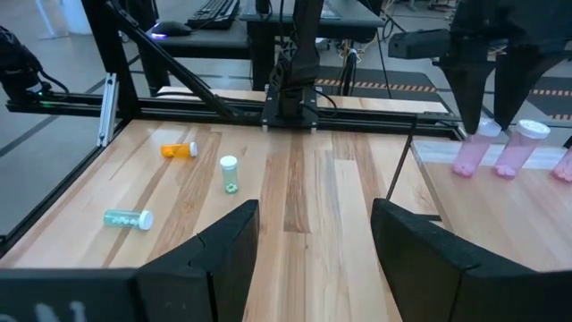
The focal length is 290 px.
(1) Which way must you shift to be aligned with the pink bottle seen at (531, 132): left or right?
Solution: right
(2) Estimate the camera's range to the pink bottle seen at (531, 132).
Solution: 0.278 m
